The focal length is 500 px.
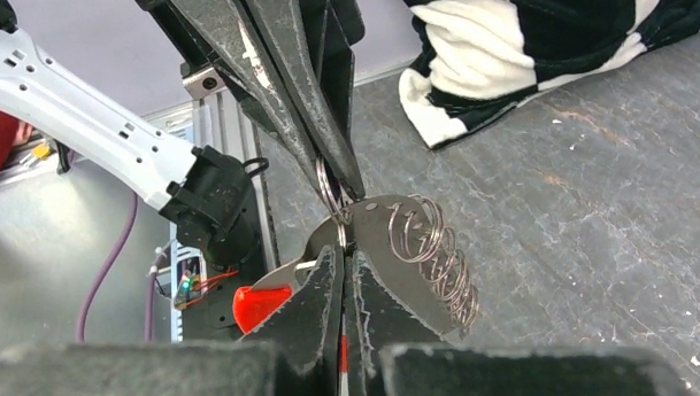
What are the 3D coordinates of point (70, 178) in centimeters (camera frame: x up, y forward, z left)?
(2.9, 73.6, 41.5)

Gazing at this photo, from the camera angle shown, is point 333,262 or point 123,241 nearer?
point 333,262

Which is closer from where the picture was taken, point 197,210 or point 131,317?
point 197,210

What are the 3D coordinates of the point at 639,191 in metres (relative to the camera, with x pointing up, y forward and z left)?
(0.008, 0.546, -0.321)

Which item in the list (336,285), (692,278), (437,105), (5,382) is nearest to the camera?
(5,382)

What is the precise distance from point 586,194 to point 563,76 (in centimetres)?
16.1

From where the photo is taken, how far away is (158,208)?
484 mm

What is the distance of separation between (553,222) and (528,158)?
94 millimetres

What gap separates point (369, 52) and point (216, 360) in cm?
76.5

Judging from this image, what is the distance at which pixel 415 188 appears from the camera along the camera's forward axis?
1.991 feet

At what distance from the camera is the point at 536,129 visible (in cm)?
62.7

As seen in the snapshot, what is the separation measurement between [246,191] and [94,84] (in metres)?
0.39

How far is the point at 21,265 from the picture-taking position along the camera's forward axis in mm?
649

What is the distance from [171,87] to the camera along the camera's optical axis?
77.4cm

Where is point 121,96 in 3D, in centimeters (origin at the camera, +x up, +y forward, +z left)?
(15.6, 76.5, 35.3)

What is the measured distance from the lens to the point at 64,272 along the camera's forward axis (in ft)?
2.06

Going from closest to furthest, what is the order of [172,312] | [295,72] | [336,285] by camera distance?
[336,285] < [295,72] < [172,312]

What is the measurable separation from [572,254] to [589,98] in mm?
238

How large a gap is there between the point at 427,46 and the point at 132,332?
512 mm

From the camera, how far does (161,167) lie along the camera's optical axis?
466 millimetres

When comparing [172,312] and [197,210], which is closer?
[197,210]

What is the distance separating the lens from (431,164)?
2.049 ft

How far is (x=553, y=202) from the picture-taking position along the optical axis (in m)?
0.56
